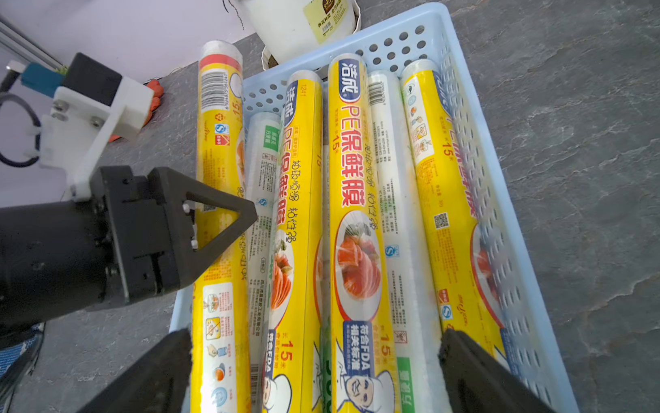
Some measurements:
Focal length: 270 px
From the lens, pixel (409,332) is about 7.5 in away.
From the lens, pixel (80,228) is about 5.0 in away.
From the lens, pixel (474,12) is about 13.0 in away.
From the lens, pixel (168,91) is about 21.9 in away.
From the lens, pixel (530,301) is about 5.7 in away.
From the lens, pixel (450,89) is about 9.9 in away.
